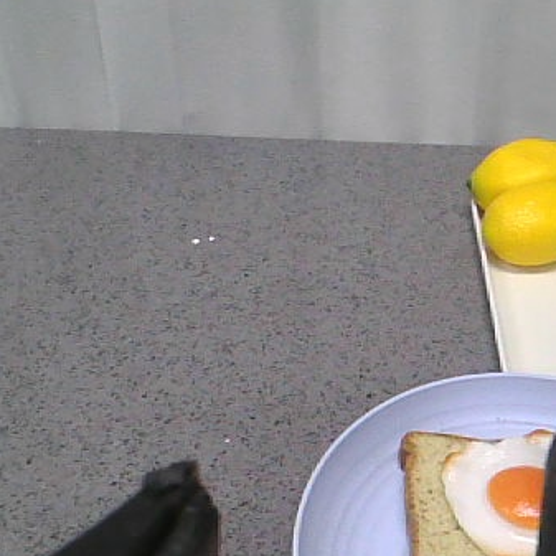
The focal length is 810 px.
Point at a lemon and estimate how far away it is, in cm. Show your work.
Pixel: (533, 225)
Edge pixels: (529, 184), (545, 265)
Size in pixels = sqrt((545 - 529)^2 + (265 - 184)^2) = 83 px
True size ≈ 5.8 cm
Depth = focal length * true size / size in pixels = 810 * 5.8 / 83 = 56.6 cm
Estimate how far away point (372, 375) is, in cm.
48.8
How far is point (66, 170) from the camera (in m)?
0.672
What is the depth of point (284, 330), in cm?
51.9
